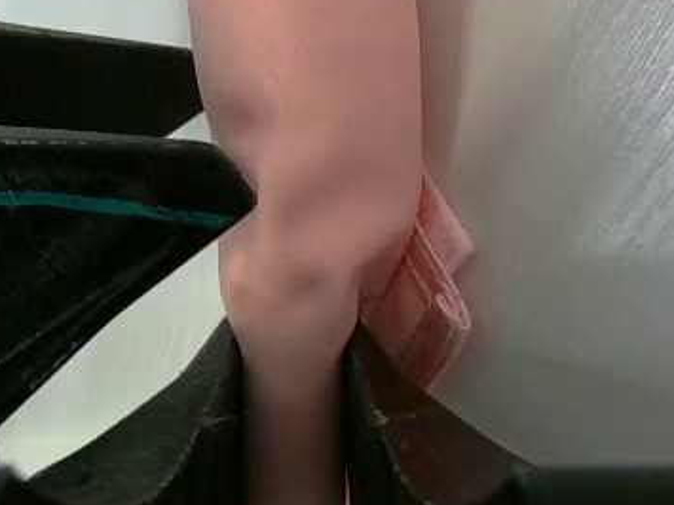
Q1. How much distance separates the camera from the surface at (x=616, y=392)?
A1. 4.4 inches

Q2. Where along the depth axis is the surface at (x=500, y=215), counting from the camera?
A2. 4.8 inches

Q3. For this image, is the surface at (x=352, y=384) less than 9.6 inches away from the camera?
A3. yes

Q4. So how much further back is the surface at (x=486, y=217) than the surface at (x=650, y=202), then?
A4. 0.8 inches

